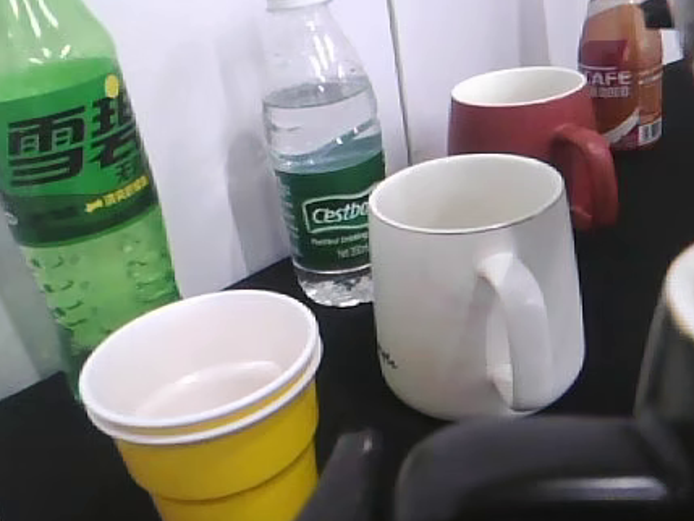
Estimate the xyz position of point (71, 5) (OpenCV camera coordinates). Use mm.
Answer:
(-95, -88, 285)

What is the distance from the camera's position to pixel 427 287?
0.931 ft

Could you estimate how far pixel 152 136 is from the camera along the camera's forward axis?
15.29 inches

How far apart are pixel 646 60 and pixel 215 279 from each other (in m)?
0.298

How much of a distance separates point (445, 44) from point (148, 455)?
372 millimetres

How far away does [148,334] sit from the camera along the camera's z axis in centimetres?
24.0

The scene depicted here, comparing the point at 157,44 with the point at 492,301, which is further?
the point at 157,44

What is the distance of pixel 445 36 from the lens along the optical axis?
50.7 centimetres

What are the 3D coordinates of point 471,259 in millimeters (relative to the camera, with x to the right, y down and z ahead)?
(43, 0, 274)

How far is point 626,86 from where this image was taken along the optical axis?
50.0cm

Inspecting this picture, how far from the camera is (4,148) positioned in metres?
0.281

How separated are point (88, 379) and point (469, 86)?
0.297m

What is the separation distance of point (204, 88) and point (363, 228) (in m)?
0.106

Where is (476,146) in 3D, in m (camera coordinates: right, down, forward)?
(0.068, -0.060, 0.417)

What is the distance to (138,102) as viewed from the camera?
37.9 centimetres

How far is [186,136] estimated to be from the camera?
40.0 cm

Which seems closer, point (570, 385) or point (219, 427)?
point (219, 427)

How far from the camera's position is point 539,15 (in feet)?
1.855

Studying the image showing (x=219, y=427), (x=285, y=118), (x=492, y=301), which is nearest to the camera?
(x=219, y=427)

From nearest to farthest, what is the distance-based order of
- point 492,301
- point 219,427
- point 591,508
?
point 591,508 → point 219,427 → point 492,301

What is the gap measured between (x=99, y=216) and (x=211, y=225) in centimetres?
12.7

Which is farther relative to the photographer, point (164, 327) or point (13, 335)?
point (13, 335)

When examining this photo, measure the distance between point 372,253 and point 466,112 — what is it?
0.144 meters
